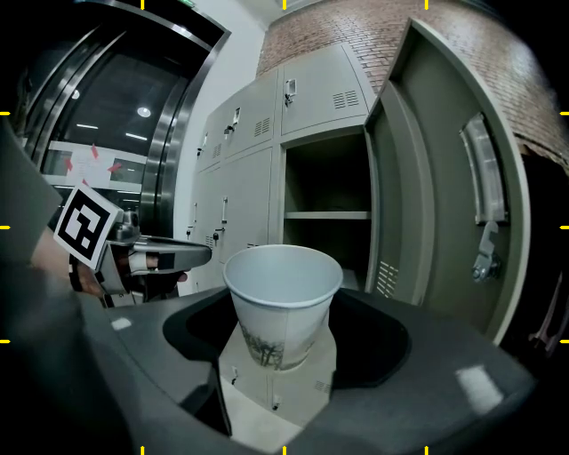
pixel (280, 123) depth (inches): 15
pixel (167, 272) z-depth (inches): 5
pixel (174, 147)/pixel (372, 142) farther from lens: pixel (174, 147)
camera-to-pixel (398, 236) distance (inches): 7
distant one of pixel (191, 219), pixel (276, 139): pixel (191, 219)
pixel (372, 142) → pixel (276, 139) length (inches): 11
